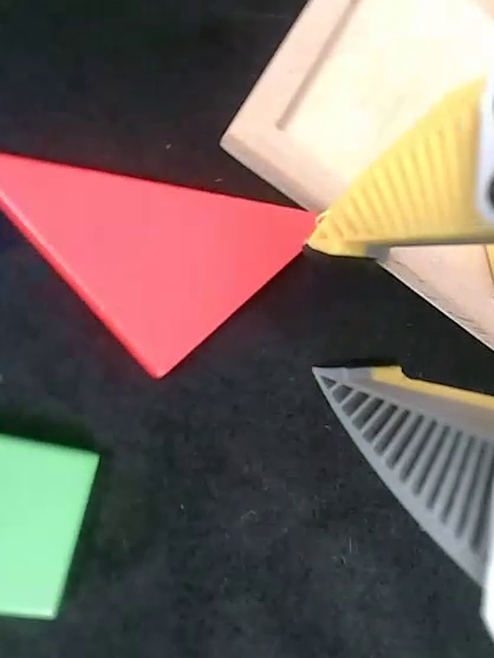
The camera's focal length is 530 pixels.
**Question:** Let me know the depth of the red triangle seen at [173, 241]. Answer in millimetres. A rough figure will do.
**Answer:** 149 millimeters.

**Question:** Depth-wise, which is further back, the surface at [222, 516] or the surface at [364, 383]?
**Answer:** The surface at [222, 516].

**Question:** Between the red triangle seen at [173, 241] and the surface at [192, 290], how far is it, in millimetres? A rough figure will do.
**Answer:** 15 millimeters.

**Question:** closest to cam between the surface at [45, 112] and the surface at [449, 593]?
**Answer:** The surface at [45, 112].

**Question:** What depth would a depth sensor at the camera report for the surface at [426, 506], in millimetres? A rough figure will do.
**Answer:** 91 millimeters.

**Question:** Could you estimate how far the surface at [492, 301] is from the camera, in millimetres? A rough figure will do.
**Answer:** 185 millimeters.

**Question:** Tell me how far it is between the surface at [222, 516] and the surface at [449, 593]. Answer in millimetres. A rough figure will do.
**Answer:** 80 millimeters.

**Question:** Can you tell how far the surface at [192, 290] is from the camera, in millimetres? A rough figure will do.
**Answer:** 149 millimeters.

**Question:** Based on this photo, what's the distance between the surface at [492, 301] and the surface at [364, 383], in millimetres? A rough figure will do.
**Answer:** 96 millimeters.

